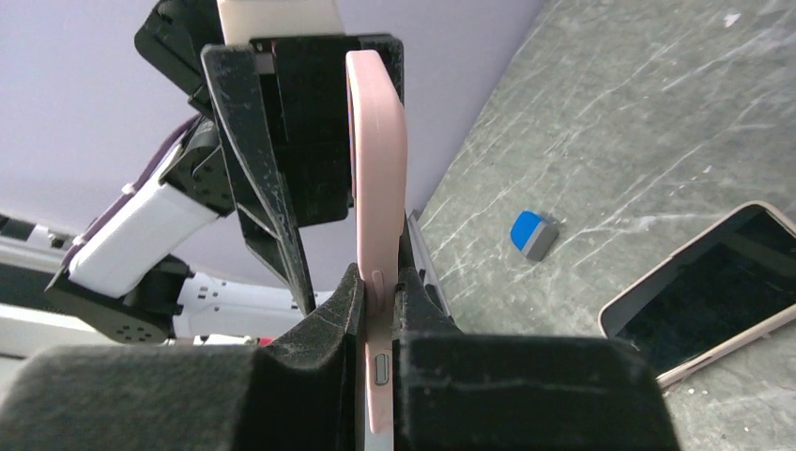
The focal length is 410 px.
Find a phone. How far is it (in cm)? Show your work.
Location: (714, 298)
Opposite edges: (678, 249), (745, 344)
Size in the image = √((745 − 678)² + (344 − 249)²) = 116 px
Actual size ≈ 7.7 cm
Distance from the camera = focal length × actual size ÷ size in the image = 410 × 7.7 ÷ 116 = 27.2 cm
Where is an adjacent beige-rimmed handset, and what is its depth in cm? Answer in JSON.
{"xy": [376, 121], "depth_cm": 9.8}
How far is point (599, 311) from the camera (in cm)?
36.8
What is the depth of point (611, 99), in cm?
43.3
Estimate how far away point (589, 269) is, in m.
0.393
